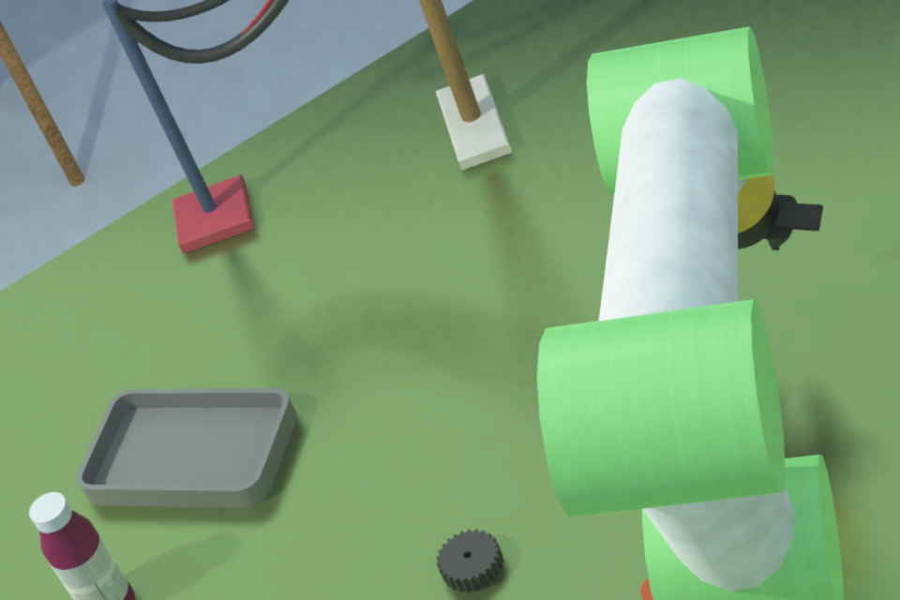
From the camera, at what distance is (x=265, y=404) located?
1.80 metres

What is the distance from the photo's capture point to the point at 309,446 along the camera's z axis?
175.5 centimetres

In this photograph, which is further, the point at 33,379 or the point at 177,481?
the point at 33,379

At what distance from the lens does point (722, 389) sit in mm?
1033

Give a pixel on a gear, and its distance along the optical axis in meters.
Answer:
(470,561), 1.597 meters

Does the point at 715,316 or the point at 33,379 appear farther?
the point at 33,379

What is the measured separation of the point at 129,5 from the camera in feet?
13.20

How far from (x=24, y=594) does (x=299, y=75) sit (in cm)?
207.7

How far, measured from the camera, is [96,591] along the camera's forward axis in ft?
5.41

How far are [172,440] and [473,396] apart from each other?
27.2cm

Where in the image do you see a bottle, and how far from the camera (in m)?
[78,551], 1.618 m

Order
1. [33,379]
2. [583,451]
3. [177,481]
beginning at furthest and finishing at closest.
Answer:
1. [33,379]
2. [177,481]
3. [583,451]

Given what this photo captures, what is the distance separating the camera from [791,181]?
5.970ft

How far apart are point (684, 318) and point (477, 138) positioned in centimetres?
91.3

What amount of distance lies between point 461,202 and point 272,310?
20.4 centimetres

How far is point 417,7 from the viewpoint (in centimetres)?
374.3

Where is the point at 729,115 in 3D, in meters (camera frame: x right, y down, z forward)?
(0.187, -0.123, 1.383)

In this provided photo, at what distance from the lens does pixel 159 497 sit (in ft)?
5.72

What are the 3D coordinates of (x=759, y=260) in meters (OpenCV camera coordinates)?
(0.264, -0.034, 1.762)
